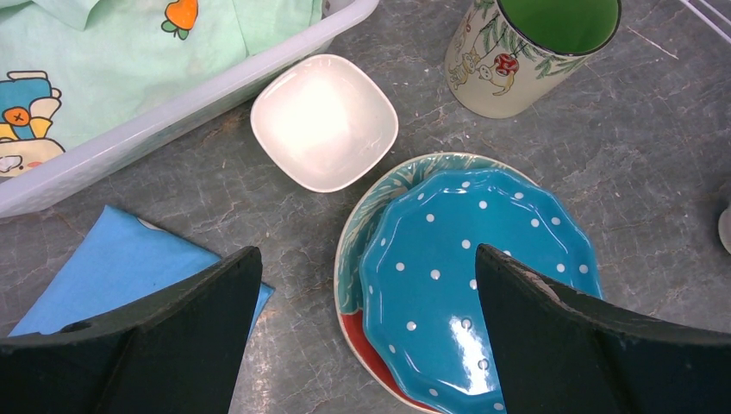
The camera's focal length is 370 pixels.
A grasp on the small square white bowl requires a jaw opening of about 4.1 inches.
The depth of the blue white-dotted plate seen at 473,207 is 12.5 inches.
